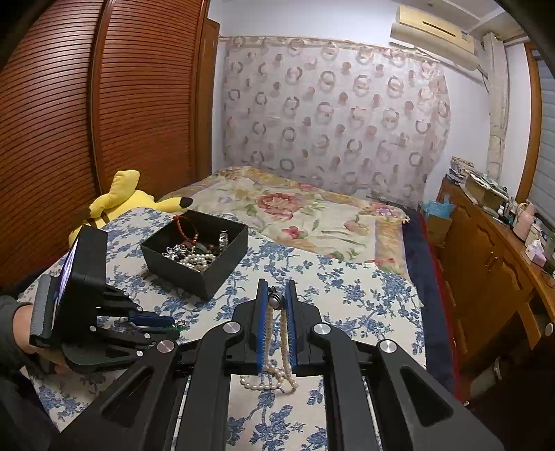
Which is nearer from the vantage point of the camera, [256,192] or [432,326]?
[432,326]

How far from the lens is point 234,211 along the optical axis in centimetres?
107.8

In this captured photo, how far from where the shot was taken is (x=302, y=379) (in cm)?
19.6

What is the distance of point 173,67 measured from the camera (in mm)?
839

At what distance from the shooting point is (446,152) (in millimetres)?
1462

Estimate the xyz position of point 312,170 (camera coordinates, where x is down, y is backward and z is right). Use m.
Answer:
(-0.637, -2.072, 0.359)

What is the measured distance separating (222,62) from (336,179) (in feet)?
5.91

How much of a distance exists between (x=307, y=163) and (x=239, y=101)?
0.98 metres

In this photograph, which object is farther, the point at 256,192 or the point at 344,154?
the point at 344,154

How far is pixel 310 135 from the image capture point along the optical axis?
189.5cm

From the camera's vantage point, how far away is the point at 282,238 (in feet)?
2.95

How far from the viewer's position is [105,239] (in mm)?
147

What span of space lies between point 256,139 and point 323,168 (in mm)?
763

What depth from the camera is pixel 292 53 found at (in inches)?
59.27

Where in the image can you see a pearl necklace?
(284,338)

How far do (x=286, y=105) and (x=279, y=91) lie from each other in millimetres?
161

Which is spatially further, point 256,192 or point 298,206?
point 256,192

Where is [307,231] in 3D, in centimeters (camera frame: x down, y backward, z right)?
(-1.2, -97.8, 14.3)
